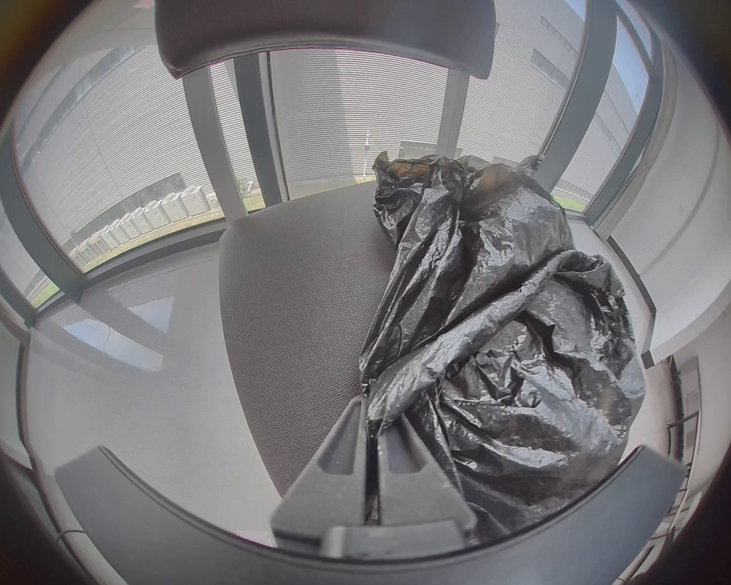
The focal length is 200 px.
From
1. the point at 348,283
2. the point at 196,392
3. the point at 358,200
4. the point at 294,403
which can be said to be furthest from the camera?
the point at 196,392

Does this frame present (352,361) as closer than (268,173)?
Yes

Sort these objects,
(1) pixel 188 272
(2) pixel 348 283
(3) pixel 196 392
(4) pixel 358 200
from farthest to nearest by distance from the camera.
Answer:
(1) pixel 188 272
(3) pixel 196 392
(4) pixel 358 200
(2) pixel 348 283

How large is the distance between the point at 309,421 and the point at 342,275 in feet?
0.330

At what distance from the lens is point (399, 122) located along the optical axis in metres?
0.610

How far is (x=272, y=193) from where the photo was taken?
593 millimetres

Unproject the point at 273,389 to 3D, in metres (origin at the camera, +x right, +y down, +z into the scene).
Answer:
(-0.057, 0.059, 0.108)

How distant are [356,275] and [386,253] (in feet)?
0.109

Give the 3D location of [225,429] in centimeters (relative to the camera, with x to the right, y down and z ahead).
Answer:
(-37.2, 36.1, 38.7)

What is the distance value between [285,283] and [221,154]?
0.168 m

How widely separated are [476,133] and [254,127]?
35.57 inches

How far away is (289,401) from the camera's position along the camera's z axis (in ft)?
0.339

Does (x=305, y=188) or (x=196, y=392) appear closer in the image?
(x=196, y=392)

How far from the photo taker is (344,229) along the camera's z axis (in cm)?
17.6

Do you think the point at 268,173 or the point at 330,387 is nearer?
the point at 330,387

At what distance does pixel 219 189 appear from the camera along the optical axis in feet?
0.603

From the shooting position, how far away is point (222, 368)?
47.6 centimetres

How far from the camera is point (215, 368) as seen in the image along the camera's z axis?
0.474m

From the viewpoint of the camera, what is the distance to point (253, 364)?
0.388 feet

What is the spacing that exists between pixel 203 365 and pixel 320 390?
2.016 feet

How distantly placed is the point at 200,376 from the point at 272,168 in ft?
2.286

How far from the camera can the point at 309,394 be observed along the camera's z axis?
10.5 cm

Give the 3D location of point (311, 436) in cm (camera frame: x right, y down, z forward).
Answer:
(-3.0, 7.8, 9.1)
